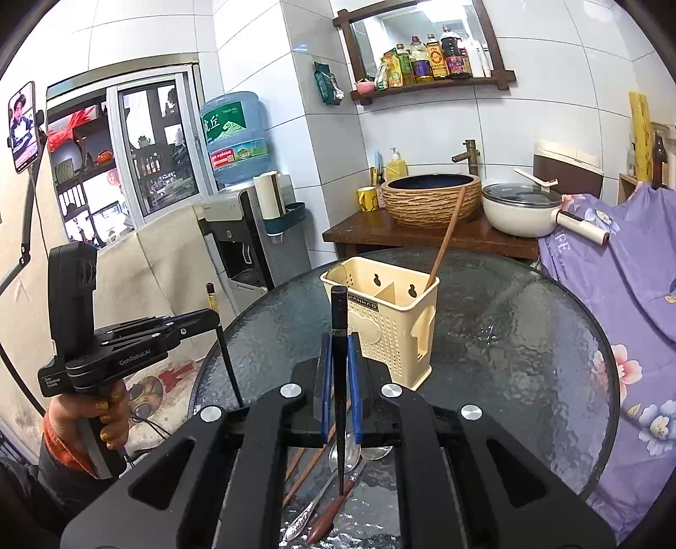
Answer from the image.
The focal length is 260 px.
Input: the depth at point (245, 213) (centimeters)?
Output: 90.8 cm
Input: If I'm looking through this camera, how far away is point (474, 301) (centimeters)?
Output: 46.5 cm
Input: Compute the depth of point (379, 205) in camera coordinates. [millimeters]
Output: 1185 mm
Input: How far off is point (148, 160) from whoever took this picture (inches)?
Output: 35.0 in
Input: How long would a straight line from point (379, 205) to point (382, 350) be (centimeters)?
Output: 97.2 cm
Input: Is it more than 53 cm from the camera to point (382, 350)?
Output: no
